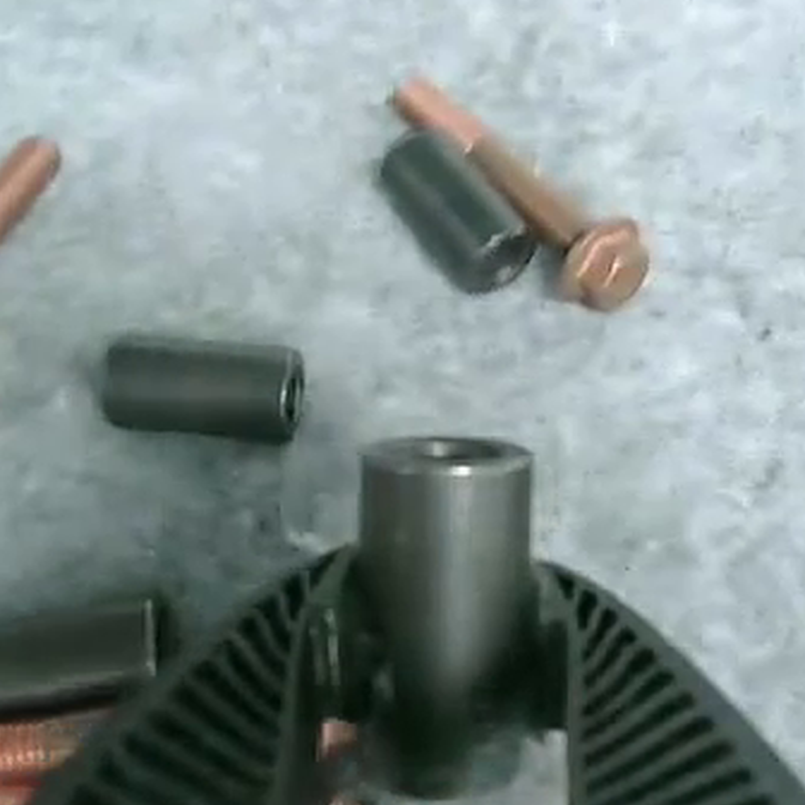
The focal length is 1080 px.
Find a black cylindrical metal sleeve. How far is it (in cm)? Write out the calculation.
Position in the image: (458, 216)
Opposite edges: (395, 143), (512, 279)
Size in pixels = sqrt((512 - 395)**2 + (279 - 143)**2) = 179 px
True size ~ 3.8 cm
Distance from the camera = focal length * true size / size in pixels = 1080 * 3.8 / 179 = 22.9 cm
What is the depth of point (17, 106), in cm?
24.1
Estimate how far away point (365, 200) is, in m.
0.231
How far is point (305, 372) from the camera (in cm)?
20.8
